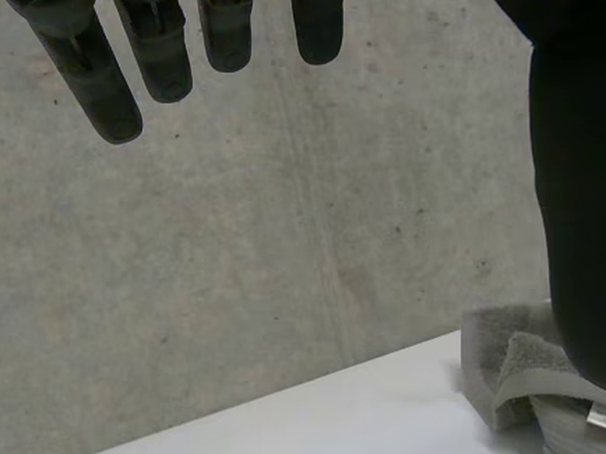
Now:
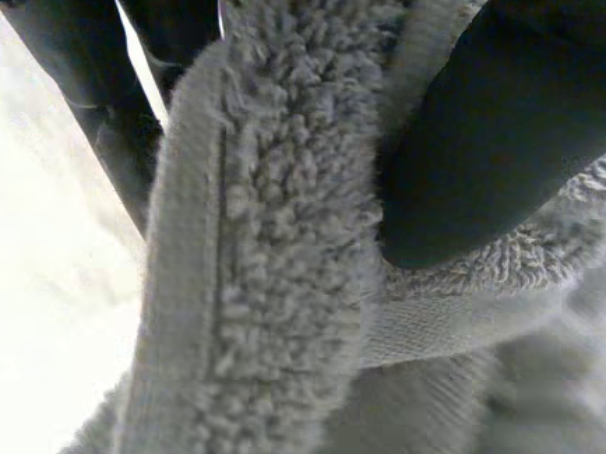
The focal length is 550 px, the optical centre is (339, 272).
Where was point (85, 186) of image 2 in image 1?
[329, 233]
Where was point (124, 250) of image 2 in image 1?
[354, 298]
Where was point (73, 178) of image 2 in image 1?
[319, 224]
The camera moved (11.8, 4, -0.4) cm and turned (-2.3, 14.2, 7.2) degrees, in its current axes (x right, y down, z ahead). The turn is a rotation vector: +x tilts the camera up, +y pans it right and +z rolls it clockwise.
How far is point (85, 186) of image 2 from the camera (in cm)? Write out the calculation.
Same point in image 1: (329, 233)
Lens distortion: small
Corrected for the turn = (329, 233) rotated by (2.3, -14.2, -7.2) degrees = (183, 219)
Disparity in x = 183 - 85 = 98 px
Pixels from centre = 183 - 339 = -156 px
Depth = (focal length · move right - pixels from centre · move ahead) / disparity = (550 · 11.8 - (-156) · (-0.4)) / 98 = (6490 - 62.4) / 98 = 6427.6 / 98 = 65.6 cm
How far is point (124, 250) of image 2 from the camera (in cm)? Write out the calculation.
Same point in image 1: (354, 298)
Lens distortion: small
Corrected for the turn = (354, 298) rotated by (2.3, -14.2, -7.2) degrees = (218, 283)
Disparity in x = 218 - 124 = 94 px
Pixels from centre = 218 - 339 = -121 px
Depth = (focal length · move right - pixels from centre · move ahead) / disparity = (550 · 11.8 - (-121) · (-0.4)) / 94 = (6490 - 48.4) / 94 = 6441.6 / 94 = 68.5 cm
